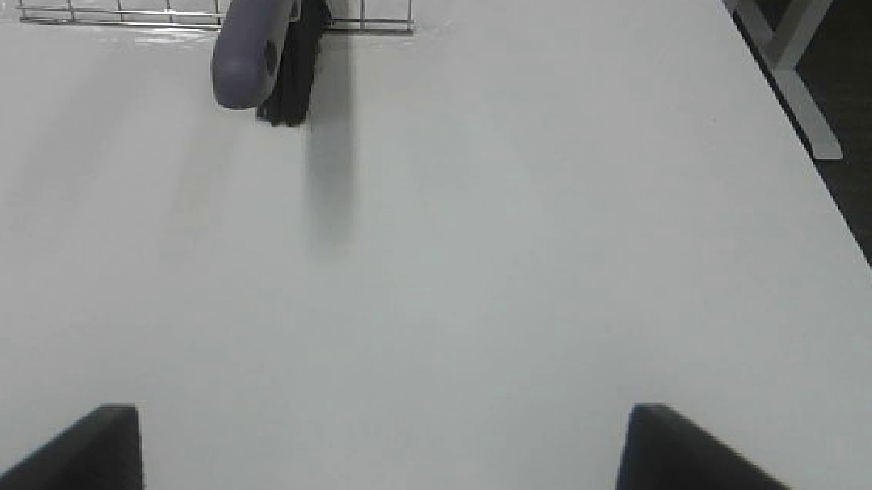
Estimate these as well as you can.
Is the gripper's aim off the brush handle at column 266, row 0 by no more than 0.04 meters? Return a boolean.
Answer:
False
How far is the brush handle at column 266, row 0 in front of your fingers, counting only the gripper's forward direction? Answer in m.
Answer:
0.303 meters
